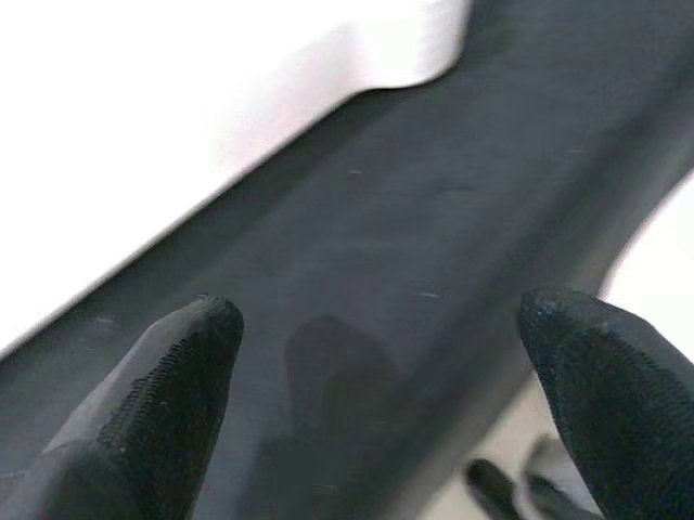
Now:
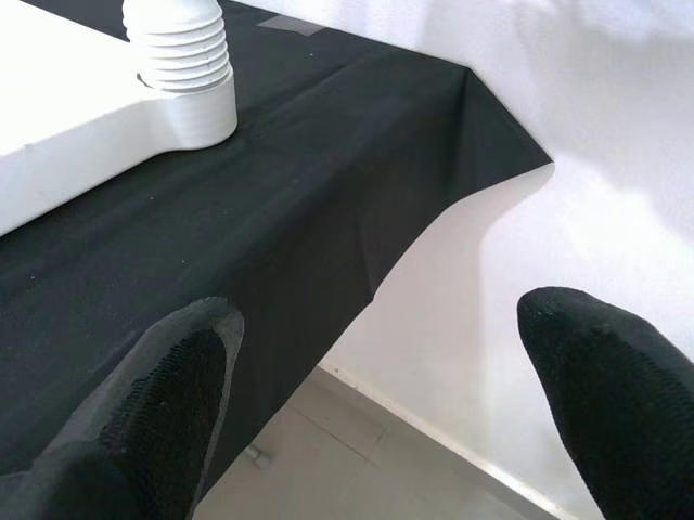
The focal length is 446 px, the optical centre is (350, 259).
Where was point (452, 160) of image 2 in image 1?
out of view
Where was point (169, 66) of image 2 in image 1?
out of view
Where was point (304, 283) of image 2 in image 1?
hidden
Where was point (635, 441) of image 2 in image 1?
on the gripper
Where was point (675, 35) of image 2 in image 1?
out of view
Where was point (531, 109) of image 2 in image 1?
out of view
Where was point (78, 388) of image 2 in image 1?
[248, 498]
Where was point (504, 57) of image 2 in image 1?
out of view
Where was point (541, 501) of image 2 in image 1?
hidden
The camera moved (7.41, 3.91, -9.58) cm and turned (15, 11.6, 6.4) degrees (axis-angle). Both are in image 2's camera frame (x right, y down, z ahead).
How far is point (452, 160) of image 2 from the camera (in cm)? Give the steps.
In image 1: out of view, so can't triangulate
Estimated depth ≈ 40.0 cm
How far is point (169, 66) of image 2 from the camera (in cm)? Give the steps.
In image 1: out of view, so can't triangulate
Estimated depth ≈ 24.9 cm
